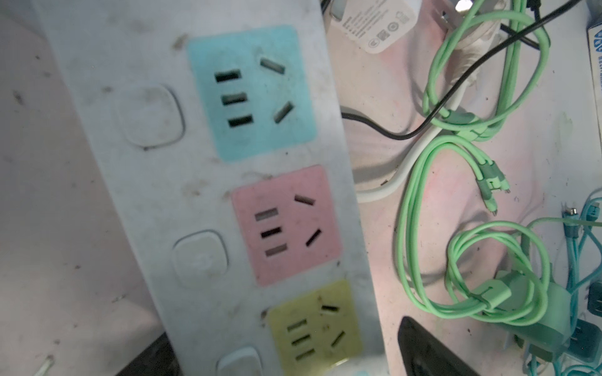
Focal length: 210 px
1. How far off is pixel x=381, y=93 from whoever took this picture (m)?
The depth is 0.131 meters.
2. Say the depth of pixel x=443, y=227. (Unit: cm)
It's about 16.4 centimeters away.
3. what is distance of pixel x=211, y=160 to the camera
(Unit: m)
About 0.058 meters from the camera.
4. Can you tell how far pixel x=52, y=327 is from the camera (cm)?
Its depth is about 8.0 centimeters.
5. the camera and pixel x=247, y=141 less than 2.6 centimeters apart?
no
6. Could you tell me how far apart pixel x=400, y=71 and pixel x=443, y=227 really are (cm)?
Close to 11.2 centimeters.
